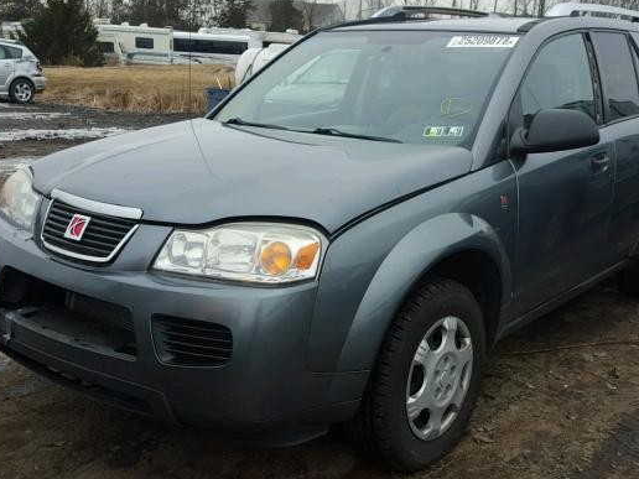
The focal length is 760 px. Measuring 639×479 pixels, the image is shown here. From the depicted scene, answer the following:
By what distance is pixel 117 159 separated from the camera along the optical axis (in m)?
3.04

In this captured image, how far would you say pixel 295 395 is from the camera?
2445 millimetres

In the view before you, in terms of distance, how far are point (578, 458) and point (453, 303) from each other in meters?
0.89

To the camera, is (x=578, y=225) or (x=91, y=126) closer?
(x=578, y=225)

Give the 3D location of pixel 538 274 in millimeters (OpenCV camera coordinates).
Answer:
(1002, 159, 3465)

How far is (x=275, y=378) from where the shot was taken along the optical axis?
239cm

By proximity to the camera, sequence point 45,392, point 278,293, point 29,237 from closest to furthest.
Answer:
point 278,293 < point 29,237 < point 45,392

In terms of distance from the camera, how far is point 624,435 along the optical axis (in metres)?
3.31

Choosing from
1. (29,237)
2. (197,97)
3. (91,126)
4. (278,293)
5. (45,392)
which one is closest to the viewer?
(278,293)

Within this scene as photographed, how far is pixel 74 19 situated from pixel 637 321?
46.3m

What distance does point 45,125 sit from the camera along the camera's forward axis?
51.1 feet

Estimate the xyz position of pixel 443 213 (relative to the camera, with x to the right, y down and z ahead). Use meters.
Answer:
(0.47, -0.10, 2.85)

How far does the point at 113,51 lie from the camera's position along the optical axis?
57.1 meters

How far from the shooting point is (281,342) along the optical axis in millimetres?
2367

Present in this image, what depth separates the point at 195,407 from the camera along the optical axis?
2.43m

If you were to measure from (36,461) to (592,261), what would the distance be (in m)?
2.81

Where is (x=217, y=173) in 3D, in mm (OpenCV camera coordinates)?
(-372, -239, 2779)

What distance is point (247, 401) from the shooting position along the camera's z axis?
2385 mm

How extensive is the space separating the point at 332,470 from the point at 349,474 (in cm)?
7

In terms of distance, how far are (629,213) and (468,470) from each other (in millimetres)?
2030

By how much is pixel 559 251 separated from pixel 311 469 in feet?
5.12

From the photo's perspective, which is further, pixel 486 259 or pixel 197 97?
pixel 197 97

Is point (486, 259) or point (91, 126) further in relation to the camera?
point (91, 126)
